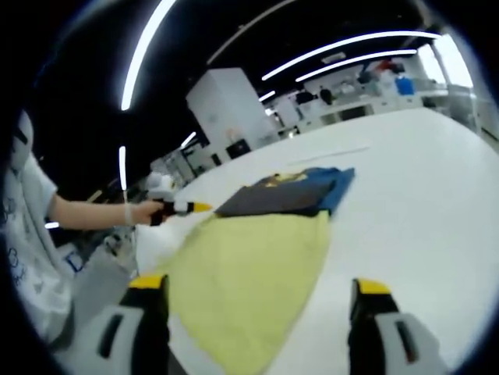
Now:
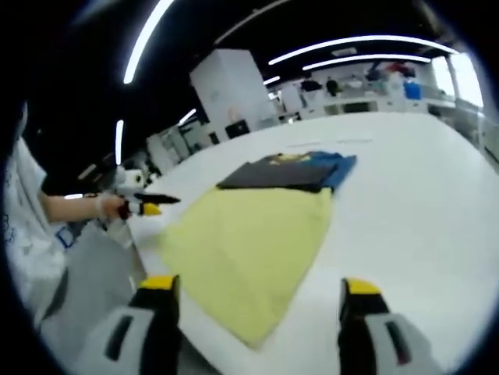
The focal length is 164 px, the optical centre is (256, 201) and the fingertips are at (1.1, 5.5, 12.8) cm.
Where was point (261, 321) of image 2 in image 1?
[255, 359]
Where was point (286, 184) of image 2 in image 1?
[282, 209]
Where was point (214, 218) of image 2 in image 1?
[210, 250]
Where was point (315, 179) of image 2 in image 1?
[312, 201]
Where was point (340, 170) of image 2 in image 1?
[338, 187]
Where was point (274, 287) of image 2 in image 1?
[269, 324]
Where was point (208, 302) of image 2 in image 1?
[203, 338]
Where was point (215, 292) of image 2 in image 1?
[209, 329]
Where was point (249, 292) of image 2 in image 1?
[242, 330]
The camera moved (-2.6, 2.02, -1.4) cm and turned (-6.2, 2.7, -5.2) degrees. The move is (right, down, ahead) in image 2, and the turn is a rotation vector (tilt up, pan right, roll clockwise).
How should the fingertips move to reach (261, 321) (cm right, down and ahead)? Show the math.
Match in image 1: (255, 359)
Lens distortion: too large to triangulate
Estimated depth ≈ 12.9 cm
Right of the camera ≈ 0.4 cm
Down from the camera ≈ 11.8 cm
Offset = (right, down, depth) − fingertips = (0.4, 11.8, 12.9) − (1.1, 5.5, 12.8) = (-0.7, 6.3, 0.1) cm
Between the fingers? no
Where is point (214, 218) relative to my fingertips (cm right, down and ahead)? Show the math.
Match in image 1: (210, 250)
Lens distortion: small
Without the rotation = (210, 250) rotated by (6.2, -2.7, 5.2) degrees = (199, 227)
Disparity in x = 199 − 214 = -15 px
Pixels from centre = 199 − 256 = -57 px
Depth = (focal length × move right − pixels from centre × move ahead) ÷ disparity = (164 × (-2.6) − (-57) × (-1.4)) ÷ (-15) = (-426.4 − 79.8) ÷ (-15) = -506.2 ÷ (-15) = 33.7 cm
Right of the camera ≈ -9.1 cm
Down from the camera ≈ 3.5 cm
Offset = (right, down, depth) − fingertips = (-9.1, 3.5, 33.7) − (1.1, 5.5, 12.8) = (-10.2, -2.0, 20.9) cm
Between the fingers? no
